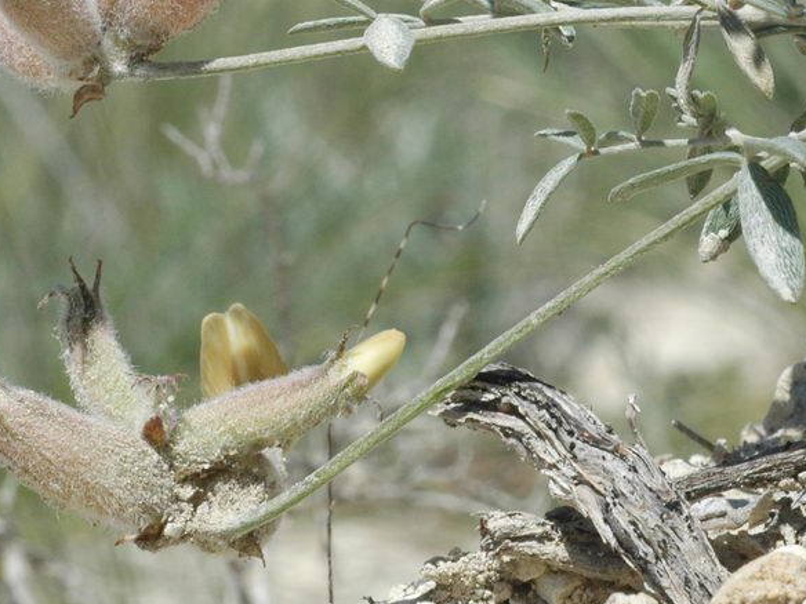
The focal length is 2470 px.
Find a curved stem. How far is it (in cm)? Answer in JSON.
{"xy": [423, 40], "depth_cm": 15.9}
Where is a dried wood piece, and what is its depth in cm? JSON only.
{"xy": [596, 480], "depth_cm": 16.1}
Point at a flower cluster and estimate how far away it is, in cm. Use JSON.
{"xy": [130, 410], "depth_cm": 16.2}
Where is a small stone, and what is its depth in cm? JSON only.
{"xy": [766, 588], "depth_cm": 15.6}
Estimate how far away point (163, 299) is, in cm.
43.7
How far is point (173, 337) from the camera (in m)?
0.435
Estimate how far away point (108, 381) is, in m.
0.163
